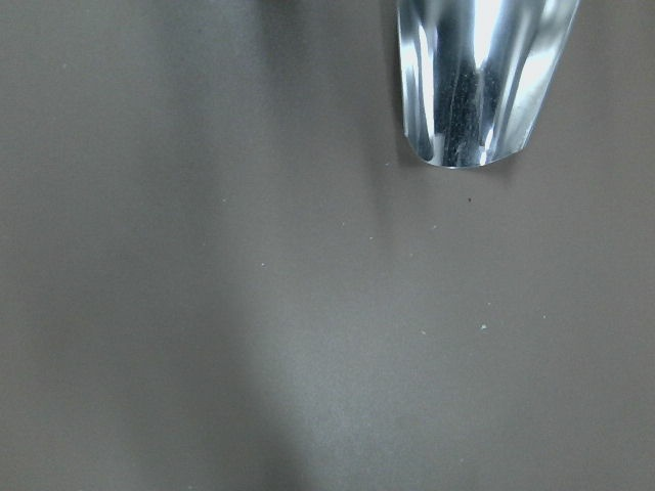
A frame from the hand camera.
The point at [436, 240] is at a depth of 29.4 centimetres.
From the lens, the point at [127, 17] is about 27.0 centimetres away.
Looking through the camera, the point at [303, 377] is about 29.7 centimetres away.
